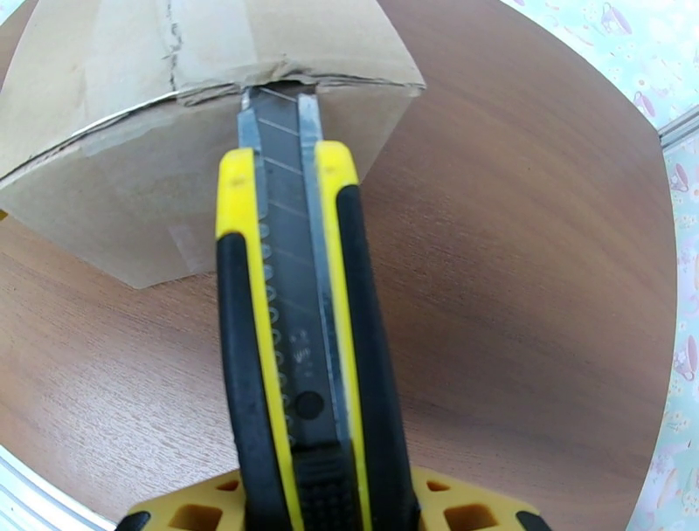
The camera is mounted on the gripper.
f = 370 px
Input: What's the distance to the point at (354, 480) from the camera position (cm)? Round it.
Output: The depth is 6 cm.
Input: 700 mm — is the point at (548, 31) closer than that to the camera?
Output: Yes.
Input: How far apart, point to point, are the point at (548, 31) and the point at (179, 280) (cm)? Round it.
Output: It's about 58 cm.
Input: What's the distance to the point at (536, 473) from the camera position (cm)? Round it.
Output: Somewhere near 24 cm.
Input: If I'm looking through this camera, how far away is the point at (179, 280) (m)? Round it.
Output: Depth: 0.22 m.
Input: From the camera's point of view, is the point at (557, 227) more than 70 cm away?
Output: No.
